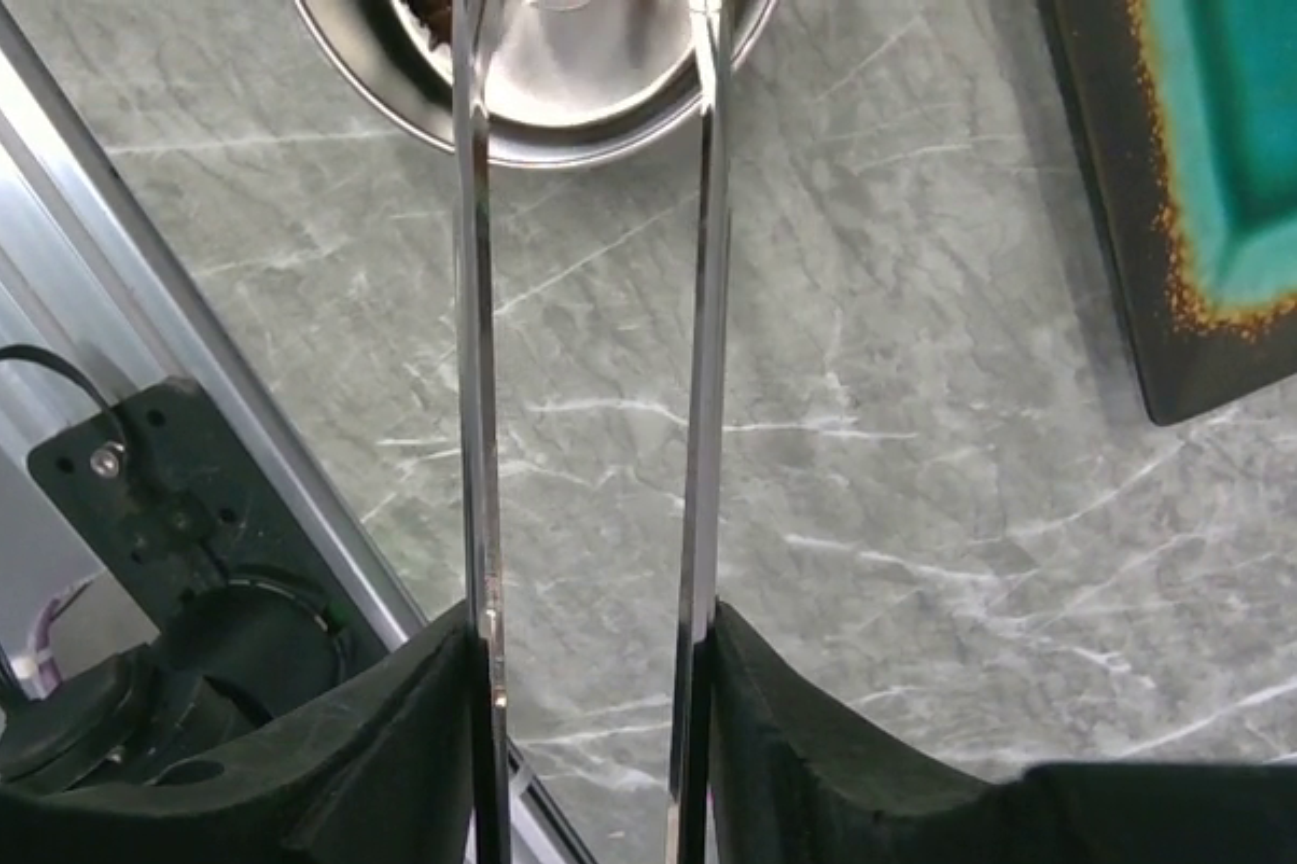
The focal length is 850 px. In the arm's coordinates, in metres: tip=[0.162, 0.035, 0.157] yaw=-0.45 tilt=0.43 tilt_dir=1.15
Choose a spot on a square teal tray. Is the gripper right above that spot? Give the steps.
Square teal tray: pixel (1179, 87)
Spot straight below the gripper: (617, 374)
Offset right in the picture ~ 0.155 m
Offset up in the picture ~ 0.087 m
Picture right, in the arm's axes = (cos(yaw), sin(yaw)) = (cos(-0.45), sin(-0.45)) = (0.900, -0.435)
Picture up, in the arm's axes = (-sin(yaw), cos(yaw)) = (0.435, 0.900)
Move = offset right * picture right + offset up * picture up = 0.155 * (0.900, -0.435) + 0.087 * (0.435, 0.900) = (0.177, 0.011) m
Goal = tip + move = (0.162, 0.035) + (0.177, 0.011) = (0.339, 0.046) m
Distance to move = sqrt(0.177**2 + 0.011**2) = 0.177 m
Lined up (within 0.02 m)? 0.177 >= 0.02, so no
